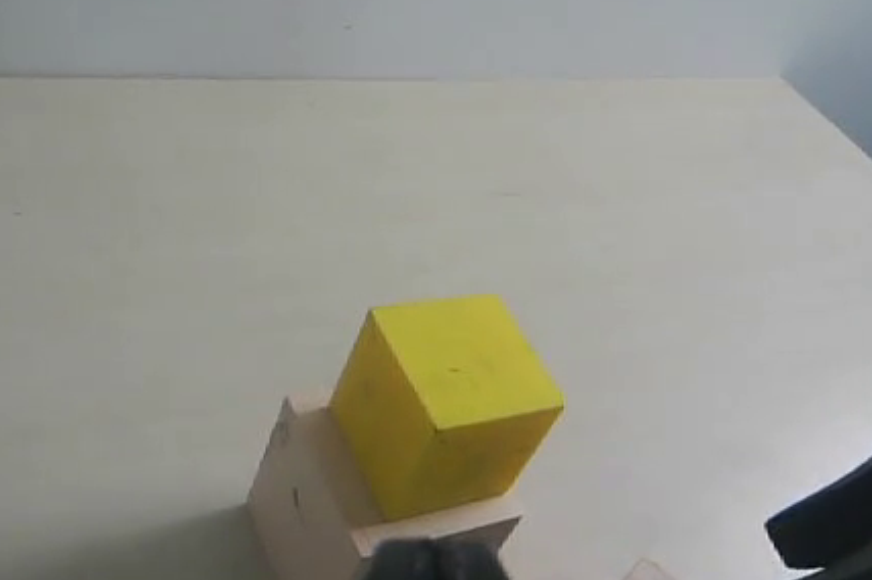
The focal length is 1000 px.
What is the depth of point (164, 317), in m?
0.531
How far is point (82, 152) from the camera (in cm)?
60.2
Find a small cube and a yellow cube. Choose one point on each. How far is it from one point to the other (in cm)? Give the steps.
Small cube: pixel (321, 525), depth ≈ 39.4 cm
Yellow cube: pixel (448, 401), depth ≈ 35.4 cm
Difference across the image ≈ 7.1 cm
Depth difference = 39.4 - 35.4 = 4.0 cm
Distance = √(difference across the image² + depth difference²) = √(7.1² + 4.0²) = 8.1 cm
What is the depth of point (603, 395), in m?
0.607
